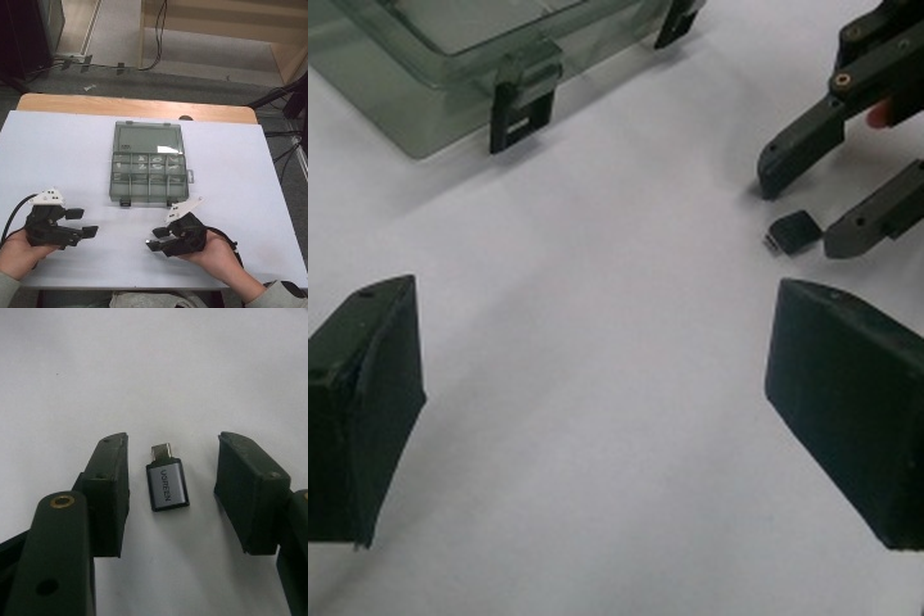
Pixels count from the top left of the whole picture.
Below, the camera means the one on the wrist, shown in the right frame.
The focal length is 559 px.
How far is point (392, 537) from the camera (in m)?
0.123
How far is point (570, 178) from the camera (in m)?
0.198
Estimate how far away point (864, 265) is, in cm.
23.5
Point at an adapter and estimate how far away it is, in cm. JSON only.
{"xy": [791, 232], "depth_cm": 21.5}
